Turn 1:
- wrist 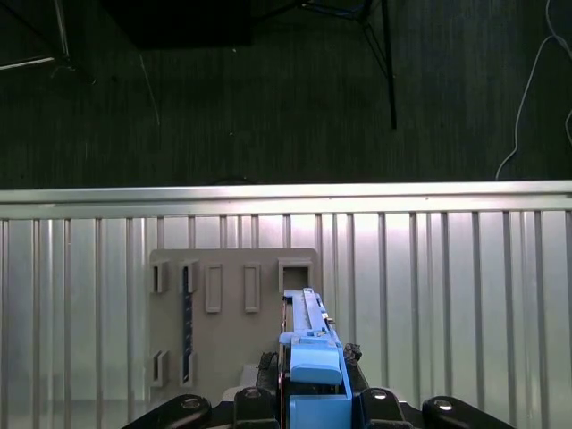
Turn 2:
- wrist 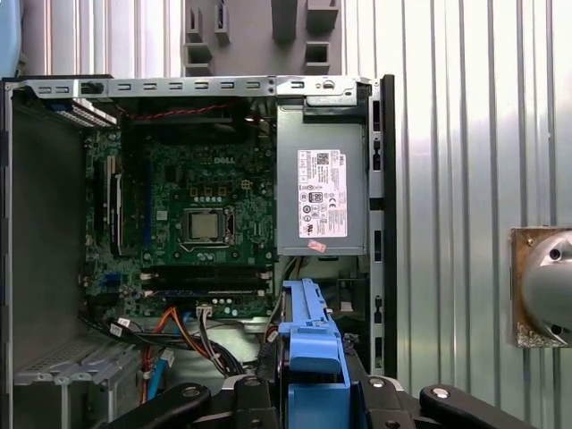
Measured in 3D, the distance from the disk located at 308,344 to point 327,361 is 0.01 m.
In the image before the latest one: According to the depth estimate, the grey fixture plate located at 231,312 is 0.43 m from the camera.
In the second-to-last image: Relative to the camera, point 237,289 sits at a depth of 0.43 m.
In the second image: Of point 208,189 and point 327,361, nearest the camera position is point 327,361.
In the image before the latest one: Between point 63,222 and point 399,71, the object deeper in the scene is point 399,71.
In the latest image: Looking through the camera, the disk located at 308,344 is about 0.13 m away.
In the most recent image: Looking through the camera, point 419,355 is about 0.47 m away.
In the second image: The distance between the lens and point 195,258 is 0.45 m.
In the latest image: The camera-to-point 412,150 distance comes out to 0.47 m.
